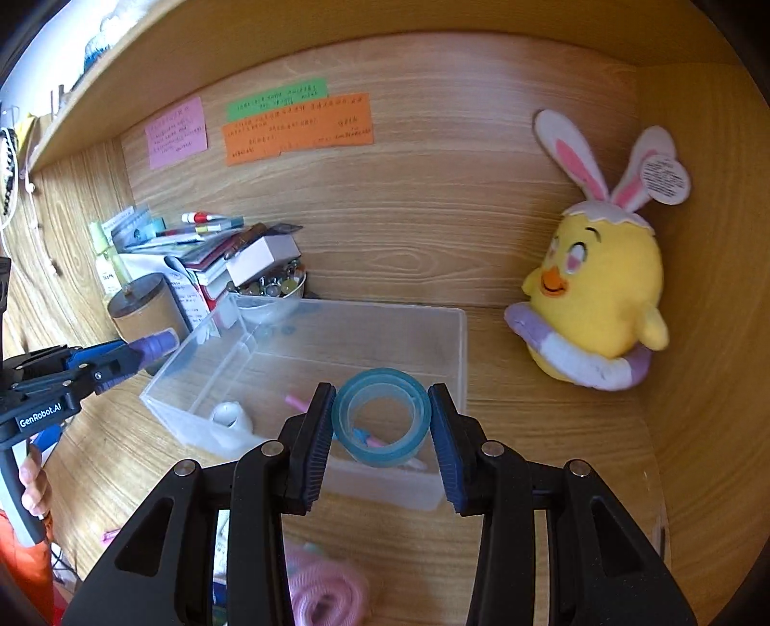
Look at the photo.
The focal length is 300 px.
> Teleop here, how wide is the blue tape roll at x=367, y=385 so I can set the jaws? Measure in centimetres.
Something like 3.7 cm.
> What distance separates the blue tape roll at x=367, y=385 from the yellow plush chick at x=589, y=322? Measure in centimetres.
19.5 cm or so.
